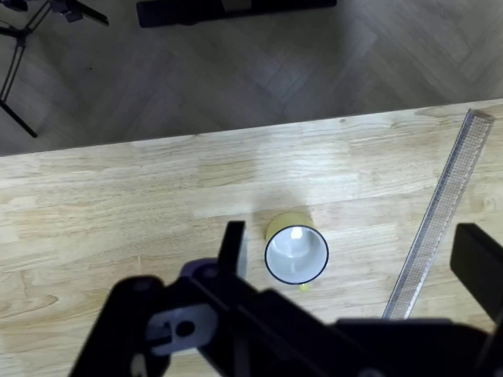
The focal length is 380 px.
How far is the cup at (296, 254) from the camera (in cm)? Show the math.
Real size ≈ 11.4 cm
Endpoints: (295, 284), (299, 213)
Apparent size = sqrt((299 - 295)^2 + (284 - 213)^2) = 71 px
Distance from the camera = focal length * real size / apparent size = 380 * 11.4 / 71 = 61.0 cm
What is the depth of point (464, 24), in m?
1.249
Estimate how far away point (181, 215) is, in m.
0.630
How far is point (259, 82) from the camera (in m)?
1.248
